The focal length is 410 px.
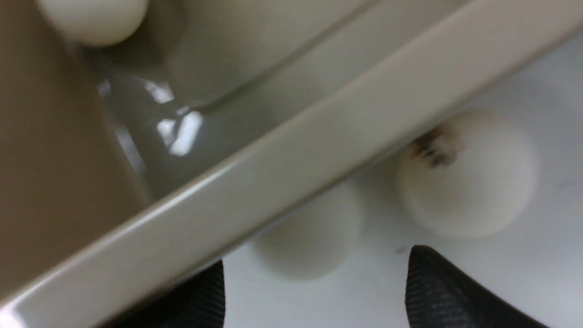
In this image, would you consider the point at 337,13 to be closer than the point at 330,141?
No

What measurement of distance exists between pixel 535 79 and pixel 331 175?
0.12m

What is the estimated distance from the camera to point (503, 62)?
0.06 meters

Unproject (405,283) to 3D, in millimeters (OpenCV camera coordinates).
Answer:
(38, 40, 149)

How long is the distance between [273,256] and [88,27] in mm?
108

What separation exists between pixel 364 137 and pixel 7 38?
15.4cm

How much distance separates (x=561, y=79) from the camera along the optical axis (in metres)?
0.15

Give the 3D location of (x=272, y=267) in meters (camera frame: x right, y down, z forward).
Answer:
(-0.011, 0.037, 0.158)

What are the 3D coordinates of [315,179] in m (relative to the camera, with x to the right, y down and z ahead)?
(0.002, 0.001, 0.065)

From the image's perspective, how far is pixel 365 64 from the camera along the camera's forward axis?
0.16 meters

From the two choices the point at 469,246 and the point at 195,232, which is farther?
the point at 469,246

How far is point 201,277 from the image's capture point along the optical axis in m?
0.10

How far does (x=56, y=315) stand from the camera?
70mm

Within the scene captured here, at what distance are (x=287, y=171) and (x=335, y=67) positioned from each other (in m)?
0.10

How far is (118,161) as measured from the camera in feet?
0.55

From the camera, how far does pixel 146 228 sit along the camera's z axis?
6.9 cm

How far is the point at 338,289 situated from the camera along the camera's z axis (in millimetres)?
153

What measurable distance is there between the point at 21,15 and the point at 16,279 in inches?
4.68

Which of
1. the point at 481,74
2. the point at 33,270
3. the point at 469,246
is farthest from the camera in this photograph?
the point at 469,246

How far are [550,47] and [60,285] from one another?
0.09 metres

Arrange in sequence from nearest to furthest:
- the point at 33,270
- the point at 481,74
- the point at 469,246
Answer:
the point at 481,74
the point at 33,270
the point at 469,246

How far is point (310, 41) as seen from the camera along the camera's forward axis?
164 millimetres

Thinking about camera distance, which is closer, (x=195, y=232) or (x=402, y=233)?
(x=195, y=232)
